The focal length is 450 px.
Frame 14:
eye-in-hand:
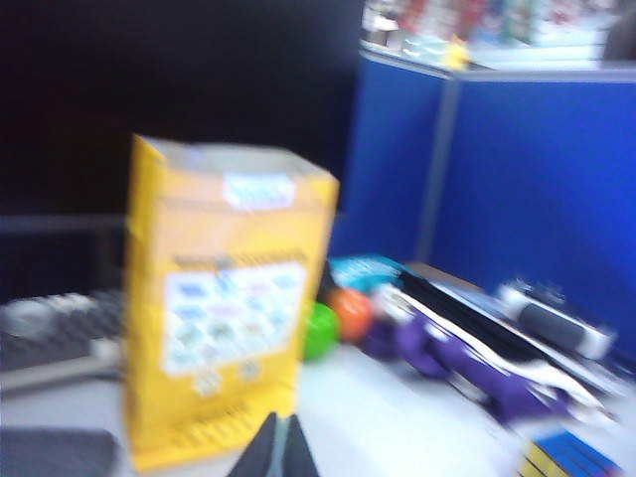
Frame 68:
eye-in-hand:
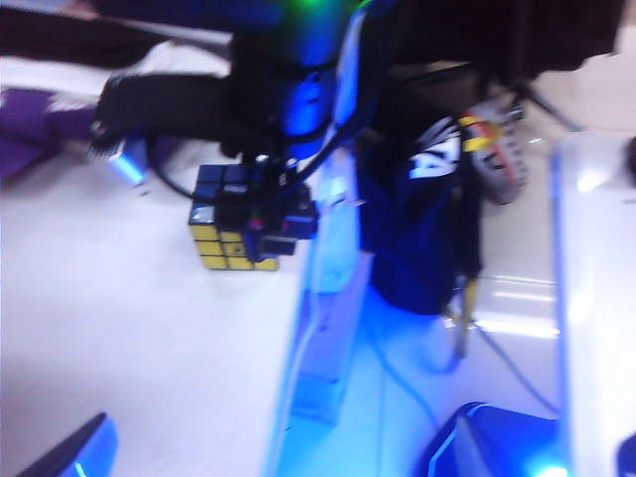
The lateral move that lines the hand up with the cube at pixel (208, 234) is 7.4 cm left.
